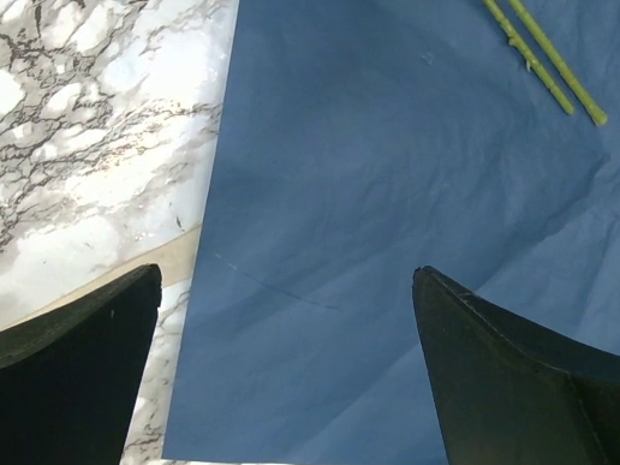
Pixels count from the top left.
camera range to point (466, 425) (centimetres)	10.5
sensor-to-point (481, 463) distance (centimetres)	9.7
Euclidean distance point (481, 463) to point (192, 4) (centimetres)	24.1
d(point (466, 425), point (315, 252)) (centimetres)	17.4
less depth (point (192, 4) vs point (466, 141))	point (192, 4)
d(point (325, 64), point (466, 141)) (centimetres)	9.9
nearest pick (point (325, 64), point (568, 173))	point (325, 64)
